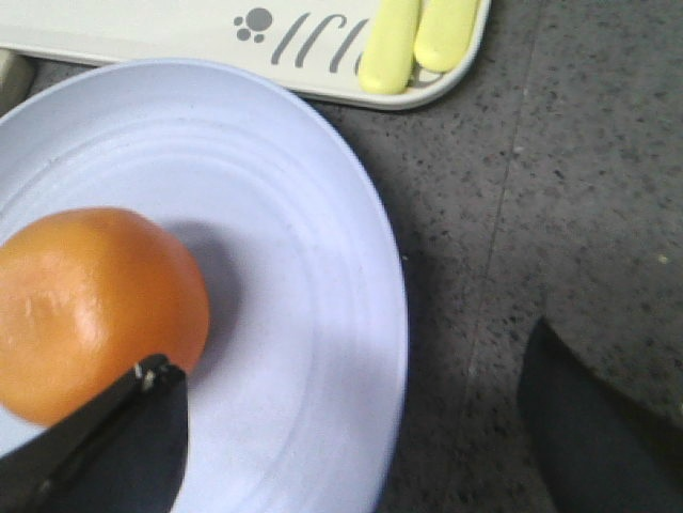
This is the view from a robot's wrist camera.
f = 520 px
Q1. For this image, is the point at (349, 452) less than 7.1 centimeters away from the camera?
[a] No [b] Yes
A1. [a]

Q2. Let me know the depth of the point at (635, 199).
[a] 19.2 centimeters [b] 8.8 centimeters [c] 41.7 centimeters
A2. [a]

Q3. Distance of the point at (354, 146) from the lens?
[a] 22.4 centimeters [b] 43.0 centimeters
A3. [a]

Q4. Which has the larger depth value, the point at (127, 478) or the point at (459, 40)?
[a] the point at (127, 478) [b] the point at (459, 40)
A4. [b]

